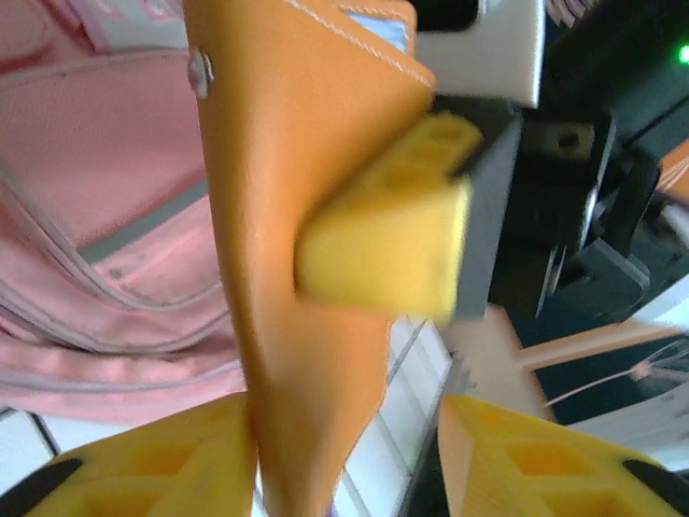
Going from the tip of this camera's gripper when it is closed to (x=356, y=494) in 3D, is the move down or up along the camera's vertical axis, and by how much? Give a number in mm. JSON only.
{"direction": "down", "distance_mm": 200}

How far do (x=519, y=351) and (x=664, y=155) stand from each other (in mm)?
642

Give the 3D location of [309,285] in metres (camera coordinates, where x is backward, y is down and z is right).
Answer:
(-0.088, 0.005, -0.007)

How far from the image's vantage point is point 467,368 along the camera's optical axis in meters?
0.823

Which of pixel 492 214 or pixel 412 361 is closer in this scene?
pixel 492 214

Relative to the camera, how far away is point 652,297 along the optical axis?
226 millimetres

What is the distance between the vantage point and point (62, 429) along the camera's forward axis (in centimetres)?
23.6

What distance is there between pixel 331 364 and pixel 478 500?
4.1 centimetres

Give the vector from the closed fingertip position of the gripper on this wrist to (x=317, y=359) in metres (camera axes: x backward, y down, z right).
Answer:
(-0.001, -0.012, -0.007)

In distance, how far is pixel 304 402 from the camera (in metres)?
0.092

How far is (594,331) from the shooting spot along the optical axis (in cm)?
70.0

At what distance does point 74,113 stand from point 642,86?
0.935ft

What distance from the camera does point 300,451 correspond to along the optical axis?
0.306 feet

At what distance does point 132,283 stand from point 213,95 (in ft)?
0.631

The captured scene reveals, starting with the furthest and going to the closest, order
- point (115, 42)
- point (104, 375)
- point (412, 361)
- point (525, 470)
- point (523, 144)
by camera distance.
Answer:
point (412, 361), point (115, 42), point (104, 375), point (523, 144), point (525, 470)

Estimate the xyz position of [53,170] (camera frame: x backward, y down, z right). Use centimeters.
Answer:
(-22.0, -4.7, -15.1)

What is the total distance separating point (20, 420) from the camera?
22.2 cm

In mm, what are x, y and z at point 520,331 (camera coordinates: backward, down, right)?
(-764, 127, 321)

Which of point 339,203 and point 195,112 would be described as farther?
point 195,112

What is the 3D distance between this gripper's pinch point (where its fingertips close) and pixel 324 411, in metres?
0.008

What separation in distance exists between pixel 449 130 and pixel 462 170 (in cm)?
2.2

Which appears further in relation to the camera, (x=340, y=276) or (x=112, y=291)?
(x=112, y=291)

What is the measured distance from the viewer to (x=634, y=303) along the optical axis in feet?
0.717

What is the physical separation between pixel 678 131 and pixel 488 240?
14.5 centimetres

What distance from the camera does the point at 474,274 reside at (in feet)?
0.344

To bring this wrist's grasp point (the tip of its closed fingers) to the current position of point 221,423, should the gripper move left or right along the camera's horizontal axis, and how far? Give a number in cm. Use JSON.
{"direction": "left", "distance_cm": 2.3}

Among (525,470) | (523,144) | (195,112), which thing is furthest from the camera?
(195,112)
